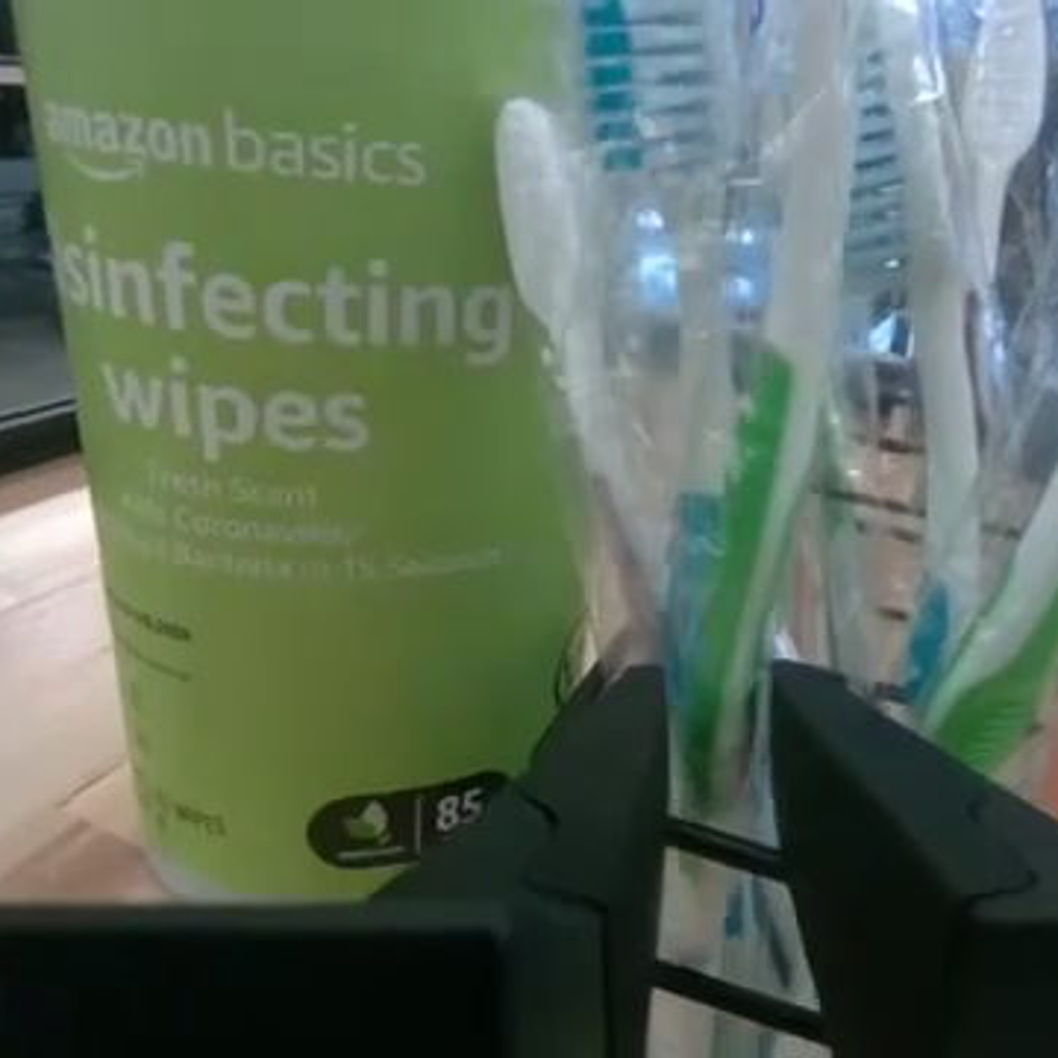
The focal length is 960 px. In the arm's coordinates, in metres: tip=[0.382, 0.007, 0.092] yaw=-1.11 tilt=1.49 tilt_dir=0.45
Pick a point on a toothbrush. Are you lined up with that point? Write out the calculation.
Toothbrush: pixel (994, 674)
Going straight down, the gripper lands at: (726, 703)
Error right in the picture ≈ 0.025 m
Error up in the picture ≈ -0.009 m, after correcting for the viewing angle (in raw pixels, the point is above the landing spot)
Picture right, in the arm's axes = (cos(yaw), sin(yaw)) = (cos(-1.11), sin(-1.11)) = (0.445, -0.896)
Picture up, in the arm's axes = (-sin(yaw), cos(yaw)) = (0.896, 0.445)
Move = error right * picture right + error up * picture up = 0.025 * (0.445, -0.896) + (-0.009) * (0.896, 0.445) = (0.003, -0.026) m
New position = tip + move = (0.382, 0.007) + (0.003, -0.026) = (0.385, -0.019) m
Length of the move = sqrt(0.003^2 + (-0.026)^2) = 0.026 m
Lined up (within 0.02 m)? 0.026 >= 0.02, so no
